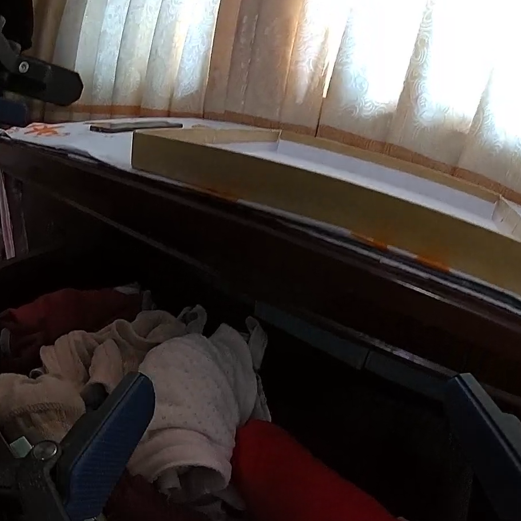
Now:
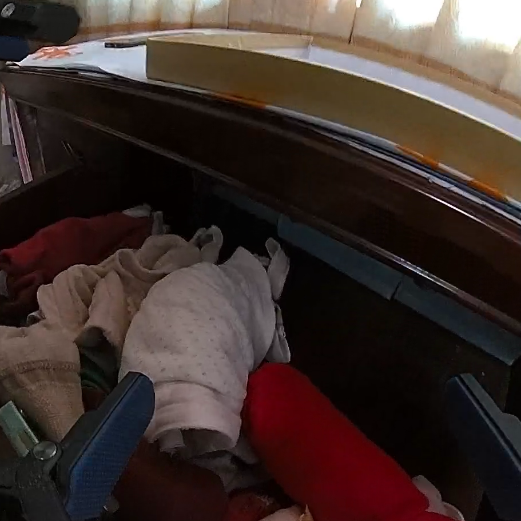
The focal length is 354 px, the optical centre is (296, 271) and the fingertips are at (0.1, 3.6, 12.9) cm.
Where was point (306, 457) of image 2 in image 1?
[291, 497]
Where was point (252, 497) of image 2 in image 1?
out of view
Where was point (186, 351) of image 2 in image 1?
[183, 403]
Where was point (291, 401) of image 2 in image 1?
[273, 453]
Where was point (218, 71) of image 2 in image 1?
[194, 166]
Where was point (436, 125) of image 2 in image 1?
[386, 212]
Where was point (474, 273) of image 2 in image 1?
[428, 339]
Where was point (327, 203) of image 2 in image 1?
[292, 285]
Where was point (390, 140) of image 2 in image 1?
[344, 228]
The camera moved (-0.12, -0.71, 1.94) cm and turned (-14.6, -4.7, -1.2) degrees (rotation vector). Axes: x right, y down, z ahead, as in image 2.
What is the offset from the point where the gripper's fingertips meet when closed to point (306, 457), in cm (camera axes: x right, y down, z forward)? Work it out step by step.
Same point in image 1: (291, 497)
Lens distortion: too large to triangulate
Estimated depth ≈ 15.1 cm
Right of the camera ≈ 0.5 cm
Down from the camera ≈ 8.8 cm
Offset = (right, down, depth) - fingertips = (0.5, 8.8, 15.1) - (0.1, 3.6, 12.9) = (0.4, 5.2, 2.2) cm
Between the fingers? no
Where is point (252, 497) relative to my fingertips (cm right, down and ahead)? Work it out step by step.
Same point in image 1: out of view, so can't triangulate
Estimated depth ≈ 15.6 cm
Right of the camera ≈ -2.3 cm
Down from the camera ≈ 11.8 cm
Offset = (right, down, depth) - fingertips = (-2.3, 11.8, 15.6) - (0.1, 3.6, 12.9) = (-2.4, 8.2, 2.7) cm
Between the fingers? no
